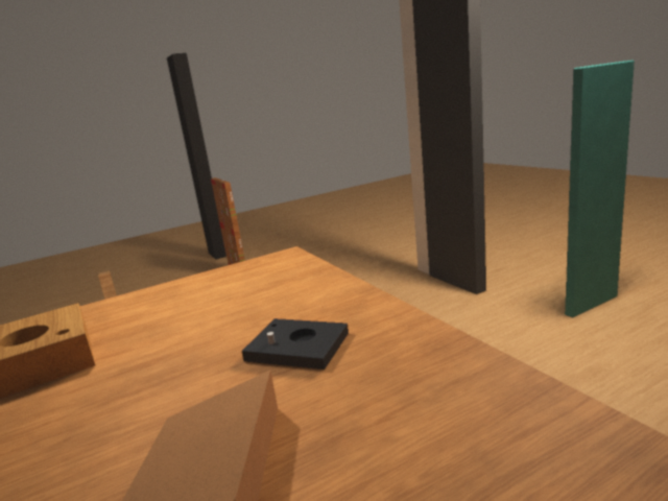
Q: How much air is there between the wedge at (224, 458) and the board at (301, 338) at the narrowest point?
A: 70 millimeters
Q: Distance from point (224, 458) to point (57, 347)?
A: 319 millimeters
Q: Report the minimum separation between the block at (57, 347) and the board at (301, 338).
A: 189 millimeters
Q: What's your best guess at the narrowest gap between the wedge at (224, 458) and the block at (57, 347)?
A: 175 millimeters
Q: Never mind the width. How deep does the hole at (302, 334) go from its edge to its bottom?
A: 9 millimeters
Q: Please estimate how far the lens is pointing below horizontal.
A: 18 degrees
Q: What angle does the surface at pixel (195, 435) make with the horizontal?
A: 21 degrees
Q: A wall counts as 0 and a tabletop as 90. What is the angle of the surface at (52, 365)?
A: 0 degrees
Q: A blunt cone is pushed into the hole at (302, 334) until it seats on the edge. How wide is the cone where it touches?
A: 32 millimeters
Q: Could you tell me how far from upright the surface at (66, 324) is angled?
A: 89 degrees
